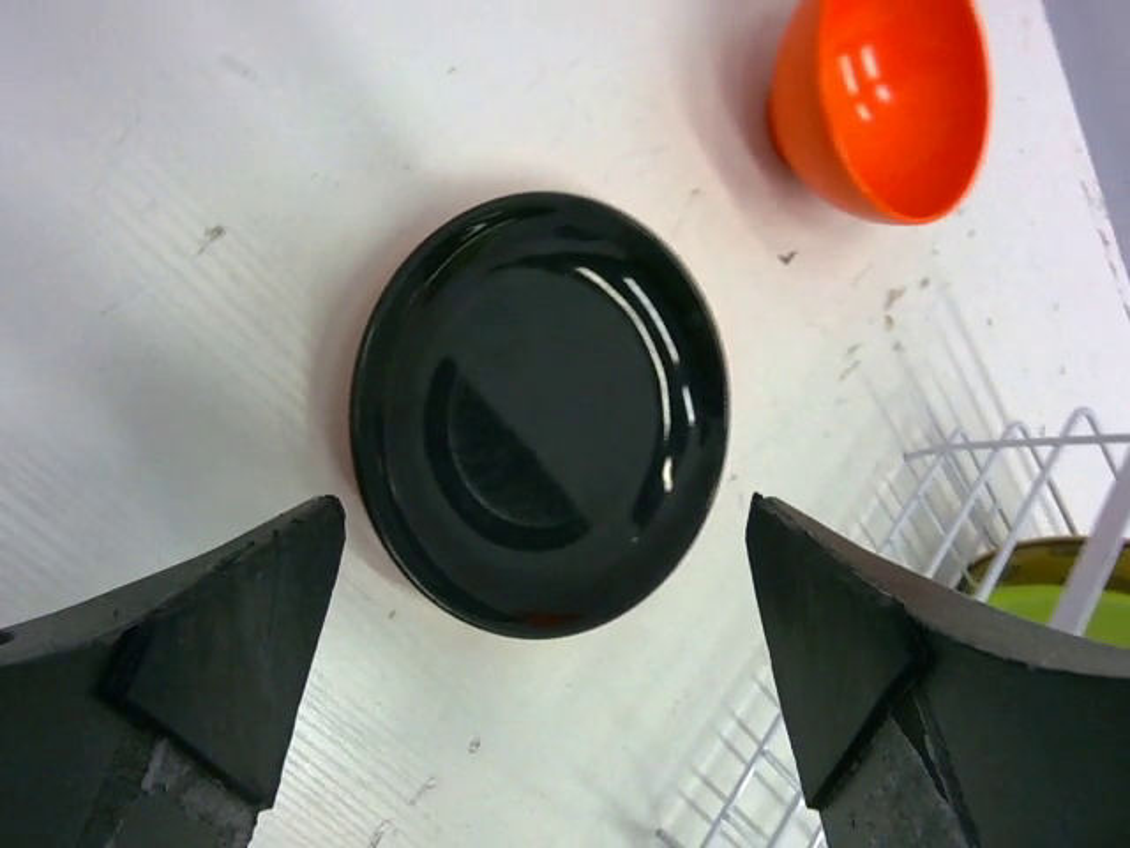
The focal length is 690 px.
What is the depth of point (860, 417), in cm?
35.4
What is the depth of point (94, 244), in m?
0.183
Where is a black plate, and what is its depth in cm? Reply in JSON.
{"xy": [539, 416], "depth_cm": 24.4}
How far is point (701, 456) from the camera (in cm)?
27.4
